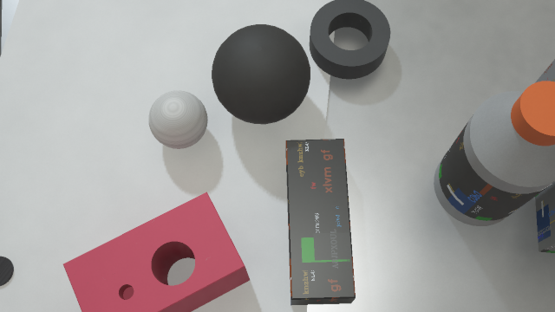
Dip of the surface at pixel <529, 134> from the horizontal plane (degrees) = 89
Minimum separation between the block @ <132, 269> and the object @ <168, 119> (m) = 0.046
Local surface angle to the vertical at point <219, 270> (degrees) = 90
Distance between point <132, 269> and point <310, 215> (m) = 0.111
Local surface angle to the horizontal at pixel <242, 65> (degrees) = 24
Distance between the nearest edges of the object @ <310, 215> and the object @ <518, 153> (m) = 0.063
